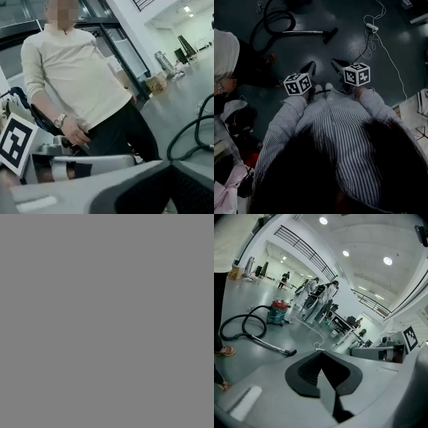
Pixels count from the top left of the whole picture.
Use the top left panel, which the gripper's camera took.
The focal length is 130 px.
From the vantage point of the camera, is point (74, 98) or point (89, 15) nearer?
point (74, 98)

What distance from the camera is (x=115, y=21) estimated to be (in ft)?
12.384

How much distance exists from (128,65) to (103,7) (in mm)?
2391

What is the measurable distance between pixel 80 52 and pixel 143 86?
10.381ft

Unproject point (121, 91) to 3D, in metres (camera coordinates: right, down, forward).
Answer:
(0.082, -0.090, 0.785)

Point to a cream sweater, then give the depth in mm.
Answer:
(74, 86), 680 mm

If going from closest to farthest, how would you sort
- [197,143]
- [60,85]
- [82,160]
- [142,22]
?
[82,160]
[60,85]
[197,143]
[142,22]

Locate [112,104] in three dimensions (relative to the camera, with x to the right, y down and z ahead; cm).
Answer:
(3.1, -1.3, 72.0)

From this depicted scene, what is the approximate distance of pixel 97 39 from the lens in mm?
3204

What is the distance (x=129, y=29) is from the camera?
3.799 m

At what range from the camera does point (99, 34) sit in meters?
3.278

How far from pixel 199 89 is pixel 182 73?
1895 mm

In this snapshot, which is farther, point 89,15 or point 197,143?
point 89,15

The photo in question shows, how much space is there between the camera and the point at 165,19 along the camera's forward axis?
15.555ft

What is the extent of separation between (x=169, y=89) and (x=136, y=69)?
1.287 meters

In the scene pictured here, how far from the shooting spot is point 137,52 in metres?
3.998

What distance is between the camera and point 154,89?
353.1 cm

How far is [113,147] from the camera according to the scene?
727mm
